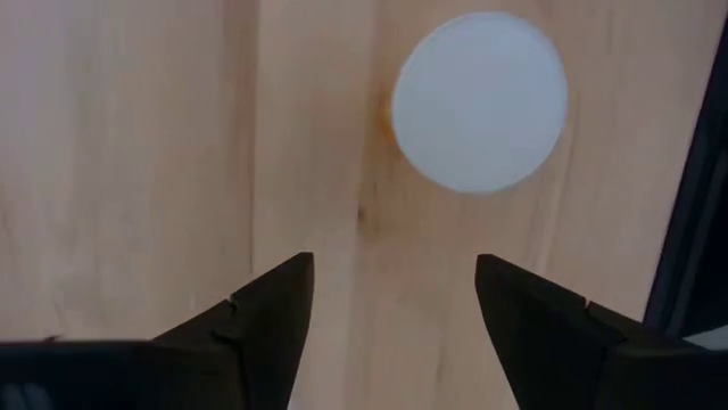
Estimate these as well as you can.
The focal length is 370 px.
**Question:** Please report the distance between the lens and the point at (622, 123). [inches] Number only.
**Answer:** 6.7

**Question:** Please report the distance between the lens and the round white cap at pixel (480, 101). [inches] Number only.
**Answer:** 3.8

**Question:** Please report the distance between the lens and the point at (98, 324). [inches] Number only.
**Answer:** 6.8

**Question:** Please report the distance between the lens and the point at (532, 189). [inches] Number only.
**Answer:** 6.8

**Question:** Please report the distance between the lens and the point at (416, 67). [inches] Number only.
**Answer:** 3.7

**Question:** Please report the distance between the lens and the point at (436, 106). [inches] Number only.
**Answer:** 3.8

